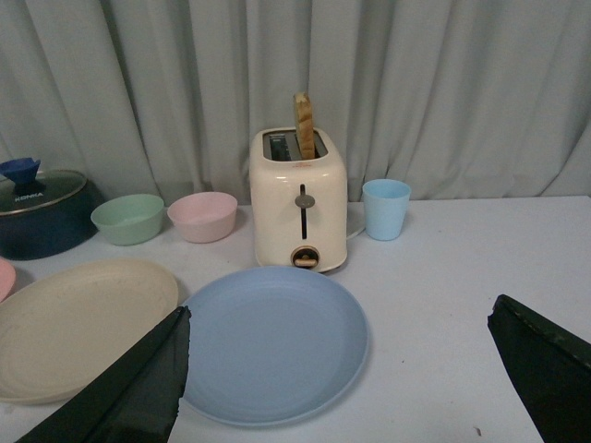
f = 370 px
[request] What's the z-distance of the blue plate near (x=268, y=340) from the camera, in cm? Roughly is fine. Digits only.
[reply] 43
[request] Measure the point at (x=571, y=360) to the blue plate near (x=268, y=340), straight line. In cm, please. Roughly is fine. Digits only.
[reply] 38
[request] How far away does the point at (x=571, y=360) sit from the point where this was shot, in cm? Roughly is fine. Digits only.
[reply] 7
[request] Need depth of the point at (x=198, y=164) from the camera. In cm, please. Roughly is fine. Digits only.
[reply] 66
